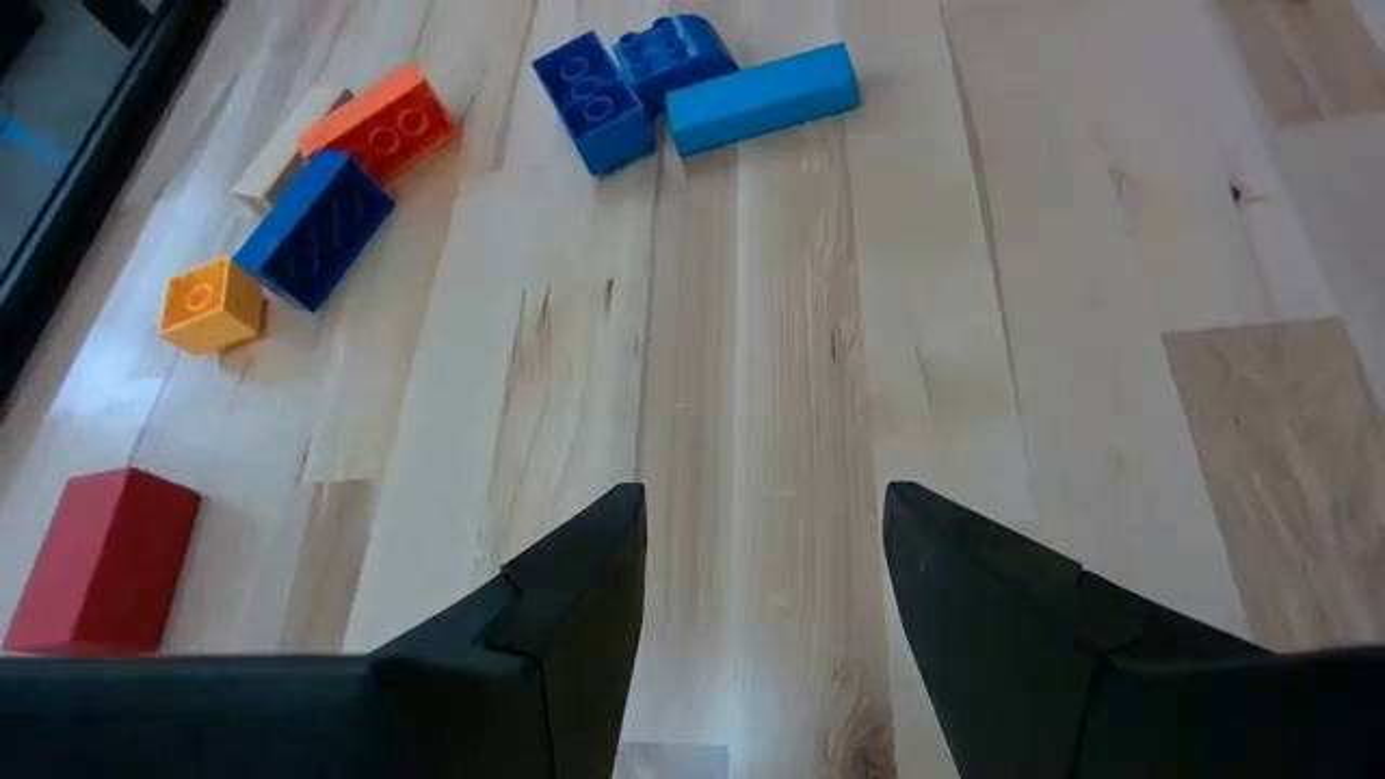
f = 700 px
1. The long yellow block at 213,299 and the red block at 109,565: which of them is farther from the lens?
The long yellow block sits farther back.
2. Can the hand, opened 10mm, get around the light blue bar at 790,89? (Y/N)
N.
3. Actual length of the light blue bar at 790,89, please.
Probably 75mm.
